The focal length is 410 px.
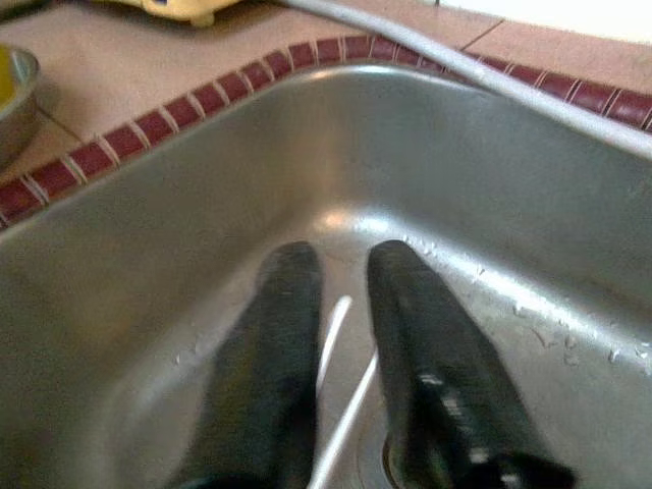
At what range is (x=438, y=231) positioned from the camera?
1.006 feet

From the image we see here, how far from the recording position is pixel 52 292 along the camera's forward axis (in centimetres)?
21.5

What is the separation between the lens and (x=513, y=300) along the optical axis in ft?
0.954

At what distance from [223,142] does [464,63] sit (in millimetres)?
151

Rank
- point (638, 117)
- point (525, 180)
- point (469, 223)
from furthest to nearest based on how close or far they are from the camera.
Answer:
1. point (469, 223)
2. point (525, 180)
3. point (638, 117)

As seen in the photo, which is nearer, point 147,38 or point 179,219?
point 179,219

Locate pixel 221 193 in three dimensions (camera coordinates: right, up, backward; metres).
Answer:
(-0.068, 0.030, -0.272)

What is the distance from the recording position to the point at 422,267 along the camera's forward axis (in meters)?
0.082

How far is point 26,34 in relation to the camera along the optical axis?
34.9 centimetres

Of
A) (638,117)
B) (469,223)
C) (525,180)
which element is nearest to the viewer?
(638,117)

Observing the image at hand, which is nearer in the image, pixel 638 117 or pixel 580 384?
pixel 638 117

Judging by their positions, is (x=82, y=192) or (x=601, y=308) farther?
(x=601, y=308)

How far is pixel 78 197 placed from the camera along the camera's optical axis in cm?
20.8

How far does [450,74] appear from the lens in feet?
0.784

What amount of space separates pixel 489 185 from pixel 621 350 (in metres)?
0.135

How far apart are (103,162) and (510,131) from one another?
22.1 centimetres

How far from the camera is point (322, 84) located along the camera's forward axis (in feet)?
0.887

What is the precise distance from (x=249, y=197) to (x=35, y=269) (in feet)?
0.438

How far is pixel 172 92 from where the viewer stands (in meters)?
0.258

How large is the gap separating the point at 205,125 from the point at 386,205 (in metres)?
0.148

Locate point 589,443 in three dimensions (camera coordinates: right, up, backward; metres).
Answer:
(0.160, -0.123, -0.242)

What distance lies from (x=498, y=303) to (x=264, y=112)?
213 mm

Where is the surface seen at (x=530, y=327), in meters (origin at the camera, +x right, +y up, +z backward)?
(0.146, -0.063, -0.285)
